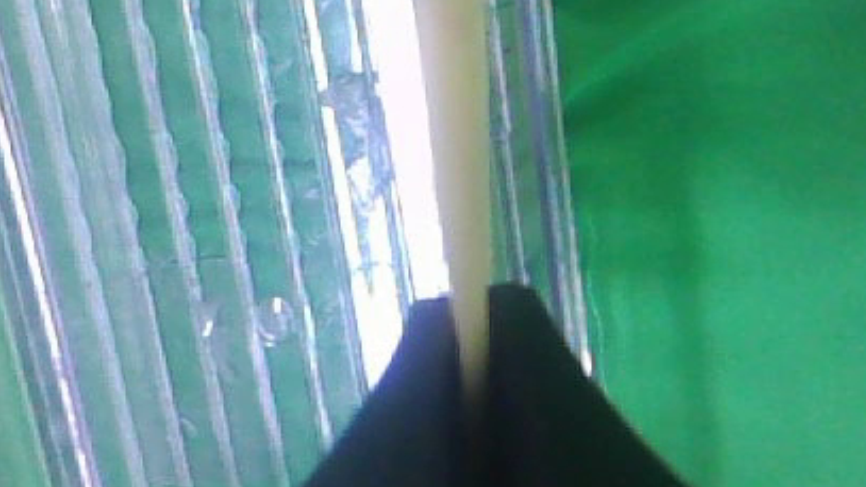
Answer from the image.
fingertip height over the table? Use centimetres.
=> 8.2
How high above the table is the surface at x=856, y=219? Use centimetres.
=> 0.0
